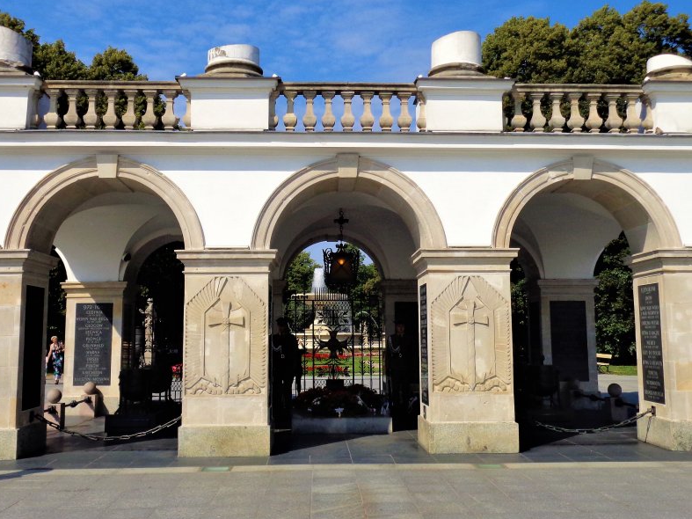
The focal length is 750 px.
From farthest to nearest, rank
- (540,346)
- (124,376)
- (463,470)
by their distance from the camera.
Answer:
1. (540,346)
2. (124,376)
3. (463,470)

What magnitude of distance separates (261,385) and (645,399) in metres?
5.85

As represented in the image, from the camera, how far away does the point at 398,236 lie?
50.2 feet

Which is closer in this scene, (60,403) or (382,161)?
(382,161)

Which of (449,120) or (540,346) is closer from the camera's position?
(449,120)

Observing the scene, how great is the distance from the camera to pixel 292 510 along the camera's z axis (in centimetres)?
707

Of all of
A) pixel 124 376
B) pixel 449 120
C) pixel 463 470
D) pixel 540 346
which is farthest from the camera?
pixel 540 346

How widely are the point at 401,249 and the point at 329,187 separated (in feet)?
15.2

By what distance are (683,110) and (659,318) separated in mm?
3107

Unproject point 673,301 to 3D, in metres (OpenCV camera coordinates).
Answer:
(4.61, 0.58, 10.55)

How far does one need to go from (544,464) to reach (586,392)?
5696 mm

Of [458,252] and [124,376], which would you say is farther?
[124,376]

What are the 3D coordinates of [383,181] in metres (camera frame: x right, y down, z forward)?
(0.53, -1.11, 10.50)

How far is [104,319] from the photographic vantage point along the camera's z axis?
14.8 meters

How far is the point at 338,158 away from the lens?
10.4 meters

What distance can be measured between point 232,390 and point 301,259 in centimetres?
5762

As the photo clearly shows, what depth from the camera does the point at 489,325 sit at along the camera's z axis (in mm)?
10335

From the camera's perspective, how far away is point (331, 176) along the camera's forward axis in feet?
34.3

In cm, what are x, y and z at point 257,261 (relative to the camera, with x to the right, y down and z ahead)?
(-122, 2, 1023)

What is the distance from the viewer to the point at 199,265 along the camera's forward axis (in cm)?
1021

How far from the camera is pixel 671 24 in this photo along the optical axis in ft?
88.6

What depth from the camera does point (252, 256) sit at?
33.5ft

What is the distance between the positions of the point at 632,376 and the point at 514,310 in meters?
4.58
